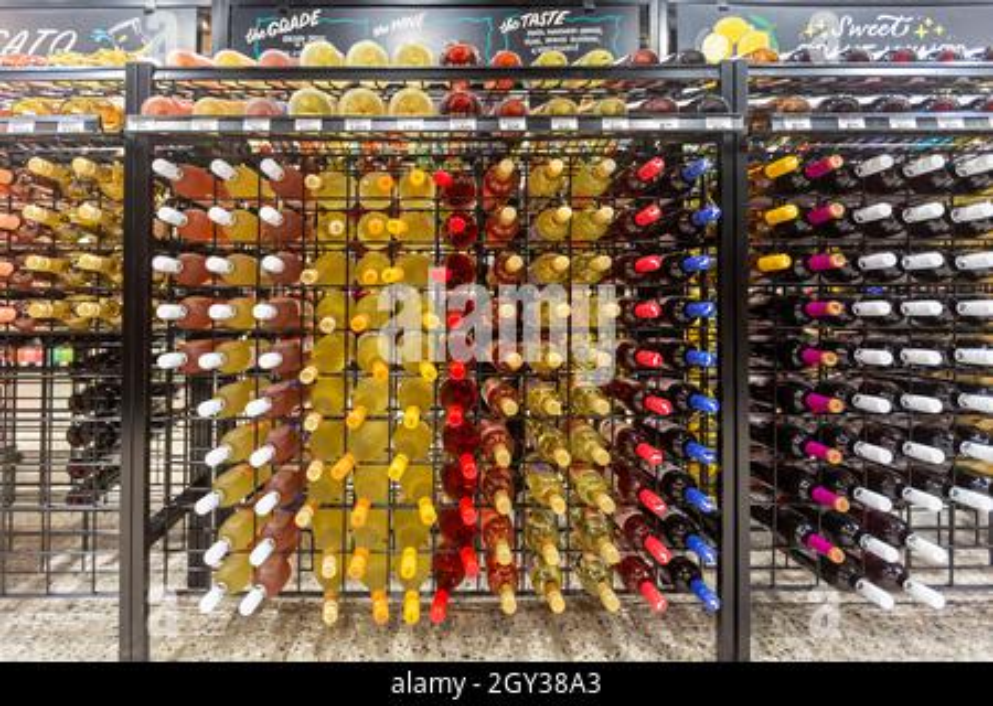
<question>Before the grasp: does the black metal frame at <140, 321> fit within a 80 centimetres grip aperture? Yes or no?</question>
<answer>no</answer>
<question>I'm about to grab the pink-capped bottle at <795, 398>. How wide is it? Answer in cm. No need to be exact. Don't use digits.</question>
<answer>seven centimetres</answer>
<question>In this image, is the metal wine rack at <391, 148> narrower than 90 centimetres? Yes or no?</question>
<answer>no</answer>
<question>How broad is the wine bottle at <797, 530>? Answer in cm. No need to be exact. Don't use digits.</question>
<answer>seven centimetres</answer>
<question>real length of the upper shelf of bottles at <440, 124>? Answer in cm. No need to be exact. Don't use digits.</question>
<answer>one hundred ten centimetres</answer>
